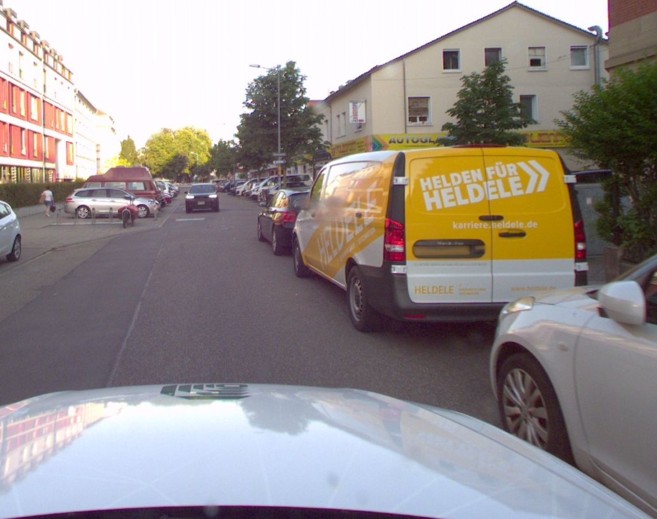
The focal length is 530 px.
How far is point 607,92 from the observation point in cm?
733

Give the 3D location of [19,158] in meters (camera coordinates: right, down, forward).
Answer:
(-26.56, -8.26, 41.06)

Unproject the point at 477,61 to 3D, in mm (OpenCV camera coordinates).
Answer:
(8809, -12010, 34414)

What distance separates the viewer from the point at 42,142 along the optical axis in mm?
47224

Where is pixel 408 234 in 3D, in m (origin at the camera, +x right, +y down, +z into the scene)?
(0.66, -0.24, 5.10)

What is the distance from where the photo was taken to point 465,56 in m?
34.2

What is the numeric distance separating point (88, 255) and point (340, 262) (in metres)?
7.83

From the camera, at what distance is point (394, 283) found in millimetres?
5016

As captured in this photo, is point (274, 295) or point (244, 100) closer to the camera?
point (274, 295)

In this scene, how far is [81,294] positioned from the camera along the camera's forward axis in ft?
24.0

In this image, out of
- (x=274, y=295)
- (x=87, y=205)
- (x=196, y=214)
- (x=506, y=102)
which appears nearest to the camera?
(x=274, y=295)

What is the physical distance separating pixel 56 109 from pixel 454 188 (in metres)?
59.3

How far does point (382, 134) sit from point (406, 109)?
2.08 meters

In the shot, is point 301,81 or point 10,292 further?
point 301,81

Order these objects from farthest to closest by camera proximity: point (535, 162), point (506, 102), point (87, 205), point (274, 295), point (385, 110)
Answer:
point (385, 110) > point (506, 102) > point (87, 205) > point (274, 295) > point (535, 162)

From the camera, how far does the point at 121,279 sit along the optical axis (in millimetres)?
8513

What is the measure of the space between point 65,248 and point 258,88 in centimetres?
2406

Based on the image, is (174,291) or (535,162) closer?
(535,162)

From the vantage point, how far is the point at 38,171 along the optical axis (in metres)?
46.7

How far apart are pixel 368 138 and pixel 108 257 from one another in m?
25.0

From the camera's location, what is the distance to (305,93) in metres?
36.5

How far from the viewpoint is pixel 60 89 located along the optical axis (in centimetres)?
5364

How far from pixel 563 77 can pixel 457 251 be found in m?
35.0
